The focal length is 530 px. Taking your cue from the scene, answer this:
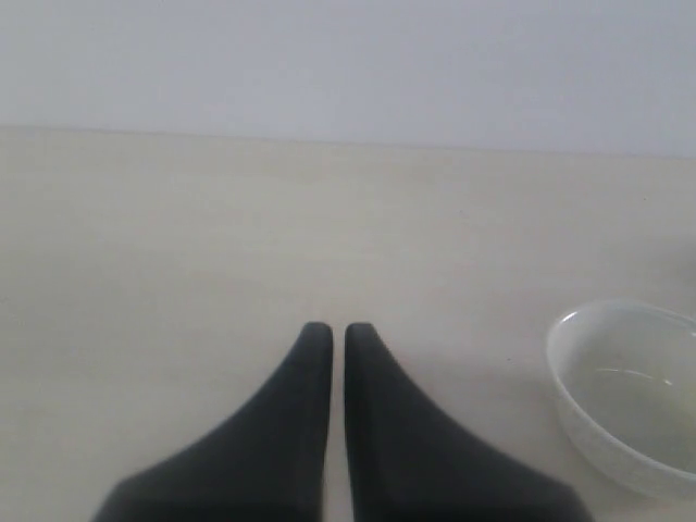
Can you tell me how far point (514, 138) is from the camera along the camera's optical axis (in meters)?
0.660

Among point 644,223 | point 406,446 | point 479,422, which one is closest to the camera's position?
point 406,446

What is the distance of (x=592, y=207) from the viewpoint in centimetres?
54.8

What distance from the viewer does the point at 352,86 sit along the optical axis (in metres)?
0.633

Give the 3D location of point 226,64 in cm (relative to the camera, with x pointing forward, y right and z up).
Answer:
(62.4, -13.8, 20.0)

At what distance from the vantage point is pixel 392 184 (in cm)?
58.3

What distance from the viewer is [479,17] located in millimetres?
578

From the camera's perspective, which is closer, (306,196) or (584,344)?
(584,344)

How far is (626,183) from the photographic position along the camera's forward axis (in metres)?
0.597

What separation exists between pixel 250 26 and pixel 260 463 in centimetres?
60.0

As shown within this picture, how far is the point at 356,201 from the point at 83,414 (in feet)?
1.032

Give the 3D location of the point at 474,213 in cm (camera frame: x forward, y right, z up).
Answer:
(53.3, 12.8, 2.3)

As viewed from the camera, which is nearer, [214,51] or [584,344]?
[584,344]

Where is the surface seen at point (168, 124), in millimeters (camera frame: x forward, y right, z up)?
(672, -222, 140)

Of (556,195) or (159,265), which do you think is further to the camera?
(556,195)

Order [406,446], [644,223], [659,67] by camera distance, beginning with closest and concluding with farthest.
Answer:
[406,446]
[644,223]
[659,67]

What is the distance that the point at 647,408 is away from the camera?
0.326m

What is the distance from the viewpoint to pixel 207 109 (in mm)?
658

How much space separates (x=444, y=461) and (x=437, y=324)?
33.7 centimetres

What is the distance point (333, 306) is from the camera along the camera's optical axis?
0.410 m

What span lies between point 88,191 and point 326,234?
0.252 meters

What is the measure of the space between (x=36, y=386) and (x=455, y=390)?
0.865 feet

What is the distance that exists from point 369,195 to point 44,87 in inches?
16.59
